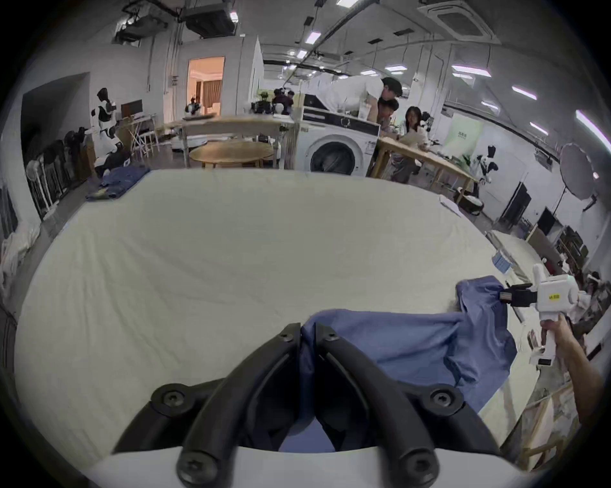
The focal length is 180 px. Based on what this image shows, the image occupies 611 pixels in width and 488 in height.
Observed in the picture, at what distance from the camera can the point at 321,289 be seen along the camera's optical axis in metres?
0.32

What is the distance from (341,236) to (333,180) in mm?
397

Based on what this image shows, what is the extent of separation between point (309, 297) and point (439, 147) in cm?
513.9

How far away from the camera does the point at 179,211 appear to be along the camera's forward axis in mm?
420

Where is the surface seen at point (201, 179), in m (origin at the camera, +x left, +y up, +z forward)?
(0.387, 0.242, 0.588)

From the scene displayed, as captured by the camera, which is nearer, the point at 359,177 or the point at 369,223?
the point at 369,223

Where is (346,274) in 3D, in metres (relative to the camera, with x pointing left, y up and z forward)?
(-0.081, -0.062, 0.358)

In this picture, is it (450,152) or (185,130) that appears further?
(450,152)

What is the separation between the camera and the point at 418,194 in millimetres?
855

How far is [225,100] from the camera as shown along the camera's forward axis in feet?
12.98

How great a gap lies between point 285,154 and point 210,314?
1.37m

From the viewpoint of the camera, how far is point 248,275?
12.51 inches

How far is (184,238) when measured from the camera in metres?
0.35

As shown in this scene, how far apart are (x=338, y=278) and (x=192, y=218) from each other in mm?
379

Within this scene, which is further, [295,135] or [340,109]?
[340,109]

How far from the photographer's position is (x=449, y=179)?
3.65 meters

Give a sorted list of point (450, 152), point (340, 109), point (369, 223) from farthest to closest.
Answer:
1. point (450, 152)
2. point (340, 109)
3. point (369, 223)

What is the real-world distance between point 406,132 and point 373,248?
1.89m

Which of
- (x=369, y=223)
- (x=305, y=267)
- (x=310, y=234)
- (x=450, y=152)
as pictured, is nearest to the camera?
(x=305, y=267)

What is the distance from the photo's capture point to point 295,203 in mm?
537

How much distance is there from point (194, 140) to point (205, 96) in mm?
3188

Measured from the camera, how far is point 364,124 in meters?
1.06

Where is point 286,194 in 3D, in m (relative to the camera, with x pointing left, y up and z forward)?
(0.061, 0.158, 0.573)
